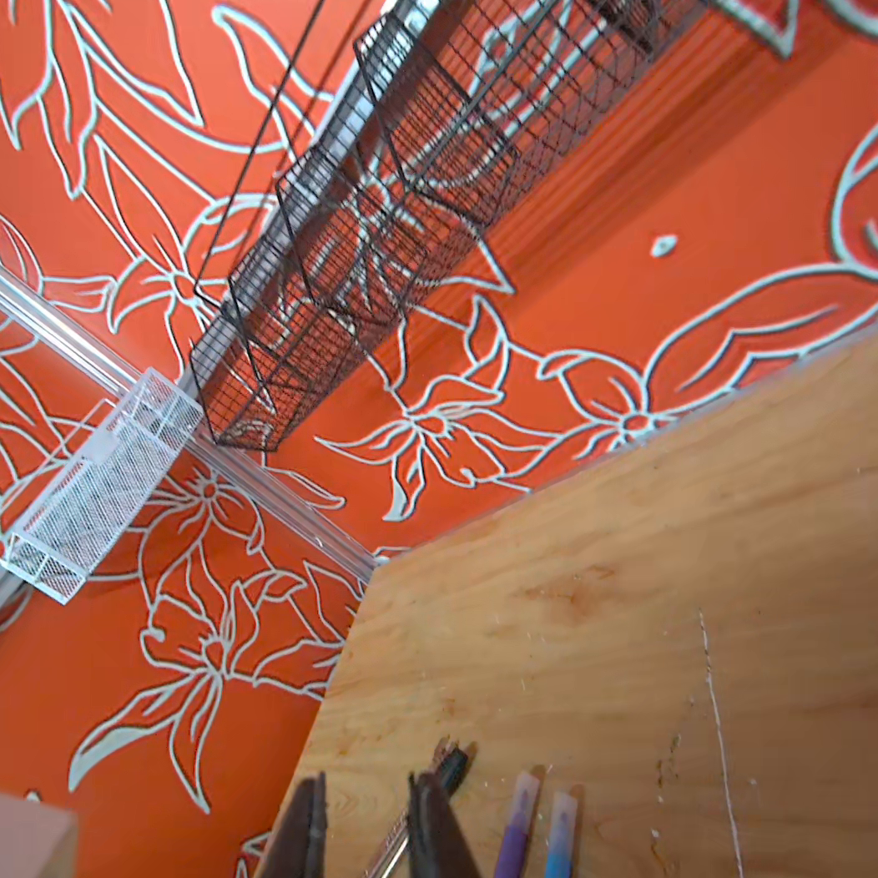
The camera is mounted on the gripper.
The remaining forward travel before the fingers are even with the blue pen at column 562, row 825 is 17.4 cm.
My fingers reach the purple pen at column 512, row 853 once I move 10.4 cm right, 30.4 cm down and 17.8 cm forward.
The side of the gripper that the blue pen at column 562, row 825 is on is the right.
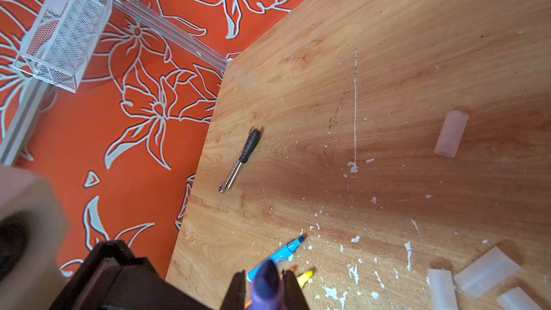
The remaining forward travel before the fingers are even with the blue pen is 15.7 cm.
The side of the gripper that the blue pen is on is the right.
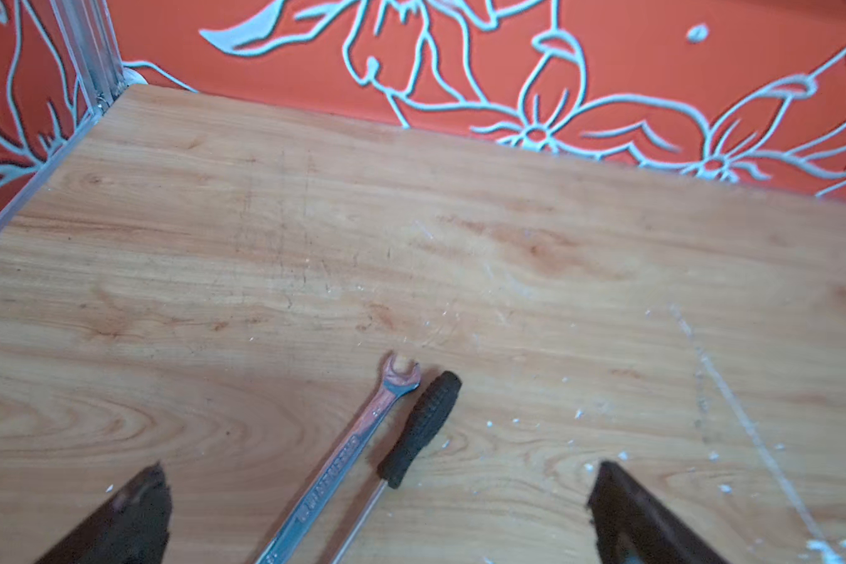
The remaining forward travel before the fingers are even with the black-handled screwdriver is 13.1 cm.
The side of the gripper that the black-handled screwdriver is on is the right.
